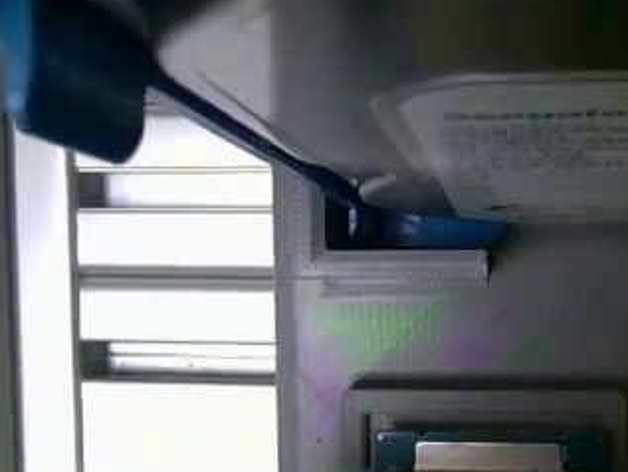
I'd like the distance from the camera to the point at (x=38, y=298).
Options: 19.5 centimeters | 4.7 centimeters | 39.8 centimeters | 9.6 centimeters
19.5 centimeters
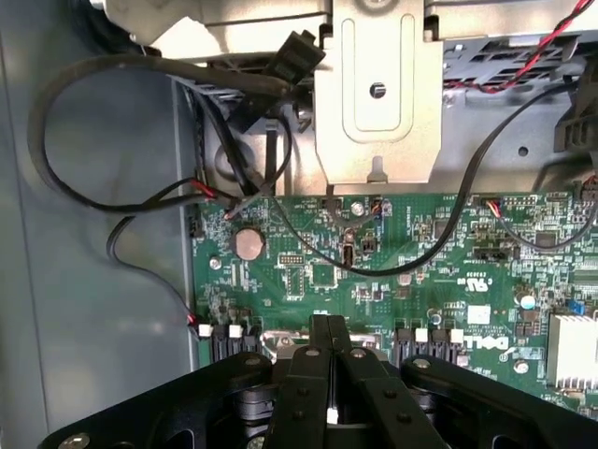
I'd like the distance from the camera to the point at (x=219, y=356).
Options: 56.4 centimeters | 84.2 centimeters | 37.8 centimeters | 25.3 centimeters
25.3 centimeters
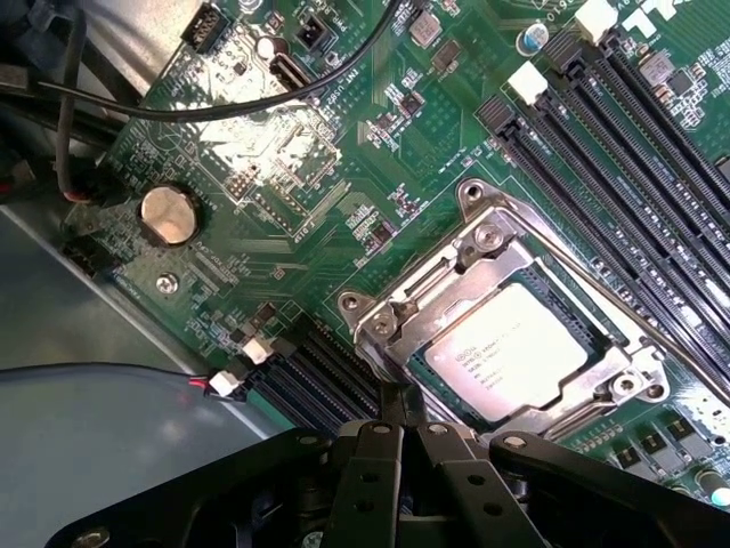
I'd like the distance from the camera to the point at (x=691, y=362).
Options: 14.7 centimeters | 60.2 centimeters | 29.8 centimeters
14.7 centimeters
